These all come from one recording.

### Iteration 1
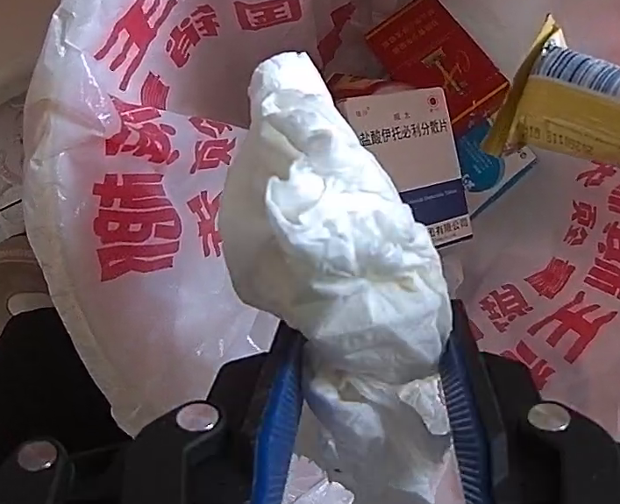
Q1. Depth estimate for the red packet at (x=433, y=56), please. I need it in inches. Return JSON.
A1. {"answer_in": 12.2}

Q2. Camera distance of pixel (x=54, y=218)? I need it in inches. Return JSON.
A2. {"answer_in": 5.5}

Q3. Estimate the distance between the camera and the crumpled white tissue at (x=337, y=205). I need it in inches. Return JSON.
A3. {"answer_in": 3.5}

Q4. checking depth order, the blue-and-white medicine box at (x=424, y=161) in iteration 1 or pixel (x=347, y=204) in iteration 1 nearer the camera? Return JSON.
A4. {"answer": "pixel (x=347, y=204) in iteration 1"}

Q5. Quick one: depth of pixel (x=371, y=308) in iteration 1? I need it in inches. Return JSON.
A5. {"answer_in": 3.7}


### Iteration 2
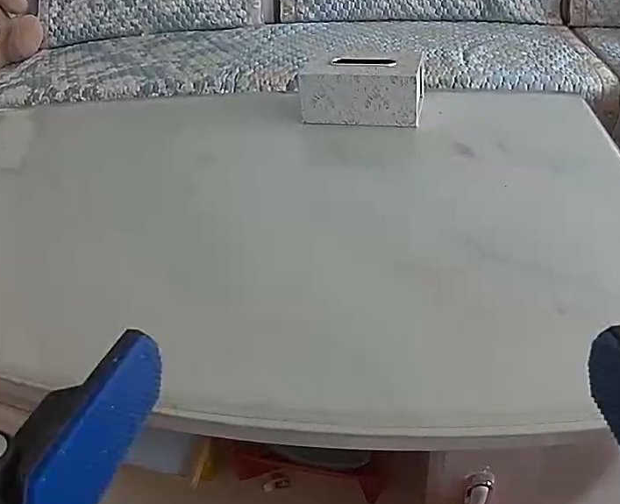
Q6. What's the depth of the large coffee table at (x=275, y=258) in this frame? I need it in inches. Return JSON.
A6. {"answer_in": 23.0}

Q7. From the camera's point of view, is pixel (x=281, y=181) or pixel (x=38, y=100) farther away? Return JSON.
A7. {"answer": "pixel (x=38, y=100)"}

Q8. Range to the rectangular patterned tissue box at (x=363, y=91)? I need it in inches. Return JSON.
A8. {"answer_in": 31.1}

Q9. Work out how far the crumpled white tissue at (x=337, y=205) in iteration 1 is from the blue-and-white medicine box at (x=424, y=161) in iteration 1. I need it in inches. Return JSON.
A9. {"answer_in": 7.7}

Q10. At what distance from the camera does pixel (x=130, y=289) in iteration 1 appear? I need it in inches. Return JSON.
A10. {"answer_in": 6.3}

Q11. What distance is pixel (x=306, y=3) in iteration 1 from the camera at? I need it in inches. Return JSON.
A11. {"answer_in": 7.4}

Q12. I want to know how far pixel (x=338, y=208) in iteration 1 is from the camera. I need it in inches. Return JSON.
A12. {"answer_in": 3.5}

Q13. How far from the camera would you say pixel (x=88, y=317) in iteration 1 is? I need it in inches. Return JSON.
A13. {"answer_in": 5.8}

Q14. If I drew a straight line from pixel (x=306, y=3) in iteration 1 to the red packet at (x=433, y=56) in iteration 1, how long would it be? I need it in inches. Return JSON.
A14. {"answer_in": 5.8}

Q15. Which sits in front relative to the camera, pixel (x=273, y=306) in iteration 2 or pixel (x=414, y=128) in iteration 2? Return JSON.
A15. {"answer": "pixel (x=273, y=306) in iteration 2"}

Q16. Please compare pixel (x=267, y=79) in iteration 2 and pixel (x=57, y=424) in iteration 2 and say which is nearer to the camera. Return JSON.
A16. {"answer": "pixel (x=57, y=424) in iteration 2"}

